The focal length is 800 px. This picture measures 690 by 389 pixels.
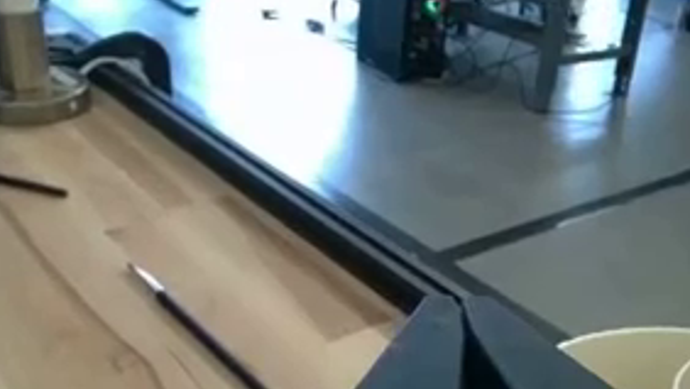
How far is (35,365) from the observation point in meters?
0.36

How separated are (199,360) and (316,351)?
55mm

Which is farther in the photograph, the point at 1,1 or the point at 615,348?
the point at 1,1

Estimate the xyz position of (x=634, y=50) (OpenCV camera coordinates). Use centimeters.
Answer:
(136.6, -67.8, 366.1)

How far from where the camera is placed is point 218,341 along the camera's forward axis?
0.39 meters

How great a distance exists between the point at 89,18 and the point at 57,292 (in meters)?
4.10

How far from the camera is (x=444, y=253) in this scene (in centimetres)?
224.0

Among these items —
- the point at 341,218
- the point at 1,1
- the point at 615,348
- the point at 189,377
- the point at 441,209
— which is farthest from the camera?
the point at 441,209

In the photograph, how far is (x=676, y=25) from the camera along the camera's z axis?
5155 mm

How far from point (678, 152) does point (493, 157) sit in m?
0.79

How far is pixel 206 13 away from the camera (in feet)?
15.10

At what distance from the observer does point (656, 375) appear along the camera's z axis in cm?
24.7

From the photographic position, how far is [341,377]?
366mm

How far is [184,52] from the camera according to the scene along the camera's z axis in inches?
153.64

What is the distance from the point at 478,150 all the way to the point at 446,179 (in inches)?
12.46

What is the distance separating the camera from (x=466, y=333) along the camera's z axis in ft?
0.30

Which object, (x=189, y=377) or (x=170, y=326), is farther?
(x=170, y=326)

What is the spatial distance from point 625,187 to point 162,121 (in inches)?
93.56

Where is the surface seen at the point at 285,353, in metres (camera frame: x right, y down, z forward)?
(-0.028, 0.075, 0.379)

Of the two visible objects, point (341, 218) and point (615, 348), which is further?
point (341, 218)

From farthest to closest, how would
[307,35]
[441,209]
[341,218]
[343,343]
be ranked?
[307,35] > [441,209] > [341,218] > [343,343]

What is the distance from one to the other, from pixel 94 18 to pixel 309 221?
4069 mm

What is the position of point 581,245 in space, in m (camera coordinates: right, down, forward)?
(0.699, 0.152, 2.310)
